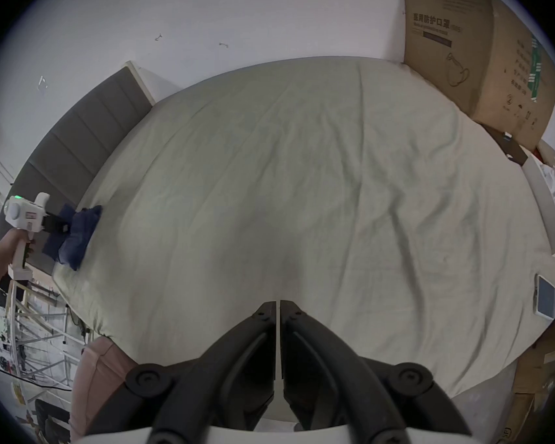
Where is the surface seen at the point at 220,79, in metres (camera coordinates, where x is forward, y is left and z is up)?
(0.701, 0.273, 0.693)

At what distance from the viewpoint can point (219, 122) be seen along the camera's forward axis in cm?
41.5

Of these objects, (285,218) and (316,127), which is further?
(316,127)

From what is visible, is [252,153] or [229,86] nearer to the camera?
[252,153]

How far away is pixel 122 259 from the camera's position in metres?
0.27

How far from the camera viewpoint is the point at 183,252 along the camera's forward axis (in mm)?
245

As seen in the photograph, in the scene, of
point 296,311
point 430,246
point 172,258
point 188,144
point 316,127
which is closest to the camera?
point 296,311

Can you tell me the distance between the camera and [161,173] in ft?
1.19

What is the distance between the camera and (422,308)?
149mm

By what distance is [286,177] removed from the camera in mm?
271

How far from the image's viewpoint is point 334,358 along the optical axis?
53 mm

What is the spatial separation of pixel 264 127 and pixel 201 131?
181mm

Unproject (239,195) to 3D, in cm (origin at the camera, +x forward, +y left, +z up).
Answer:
(27.2, 5.6, 4.0)

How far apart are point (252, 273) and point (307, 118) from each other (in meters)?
0.32

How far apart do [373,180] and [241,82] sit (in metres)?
0.65

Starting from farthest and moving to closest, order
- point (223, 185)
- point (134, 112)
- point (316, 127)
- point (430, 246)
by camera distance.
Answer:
1. point (134, 112)
2. point (316, 127)
3. point (223, 185)
4. point (430, 246)

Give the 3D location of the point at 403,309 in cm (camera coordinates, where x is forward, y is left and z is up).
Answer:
(15.5, -13.7, -9.4)

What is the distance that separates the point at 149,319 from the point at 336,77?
755 mm

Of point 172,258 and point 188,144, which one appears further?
point 188,144

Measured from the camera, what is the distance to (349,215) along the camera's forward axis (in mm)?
222

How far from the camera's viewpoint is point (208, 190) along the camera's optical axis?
0.29 m

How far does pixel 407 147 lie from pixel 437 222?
0.500 feet

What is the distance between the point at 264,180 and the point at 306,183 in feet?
0.21
